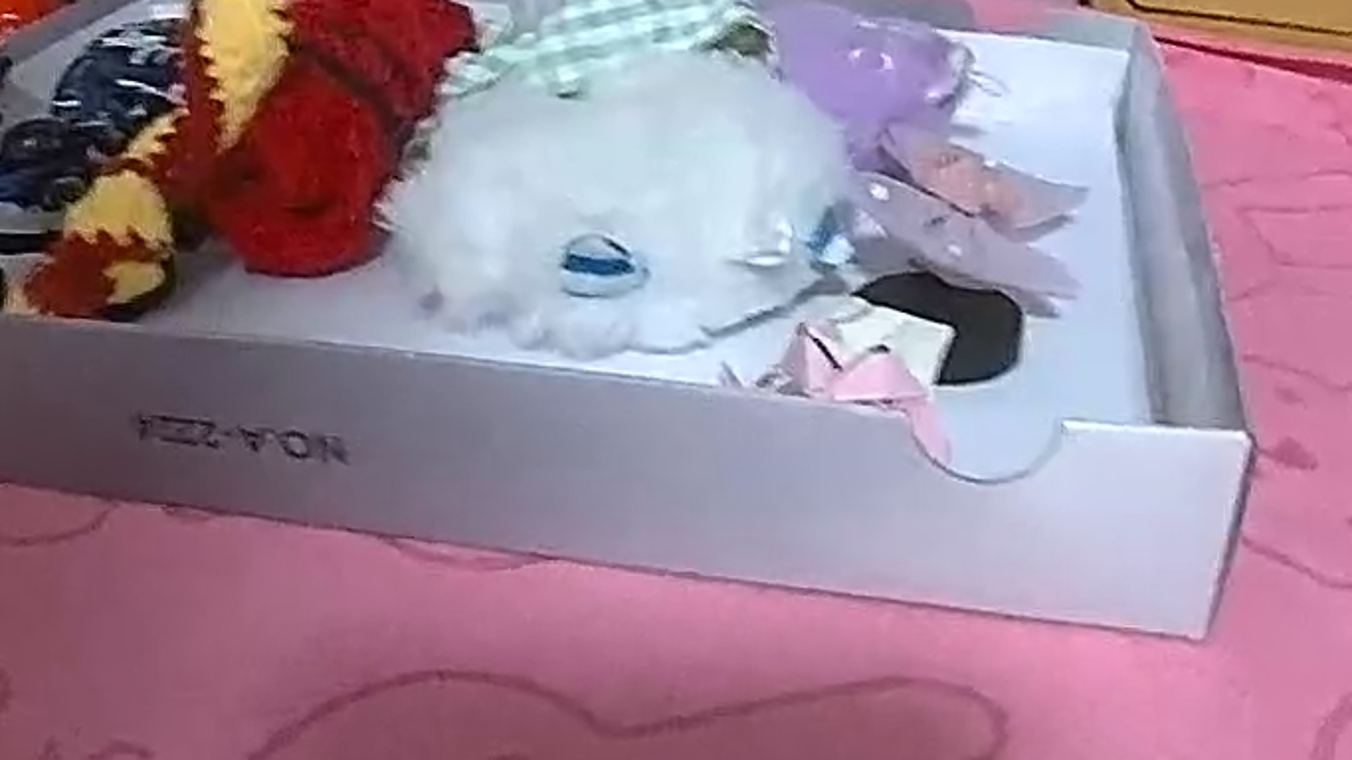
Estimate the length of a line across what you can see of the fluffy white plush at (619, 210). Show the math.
True size ≈ 8.8 cm
Edges: (391, 247), (846, 174)
Size in the image = √((846 - 391)² + (247 - 174)²) = 461 px
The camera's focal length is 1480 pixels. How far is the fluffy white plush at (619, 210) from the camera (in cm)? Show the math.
Distance from the camera = focal length · true size / size in the image = 1480 · 8.8 / 461 = 28.3 cm
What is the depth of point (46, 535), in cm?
22.6
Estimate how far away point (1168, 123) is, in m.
0.313
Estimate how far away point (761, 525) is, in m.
0.212
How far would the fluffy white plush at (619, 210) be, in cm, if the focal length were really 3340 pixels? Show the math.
Distance from the camera = focal length · true size / size in the image = 3340 · 8.8 / 461 = 63.8 cm
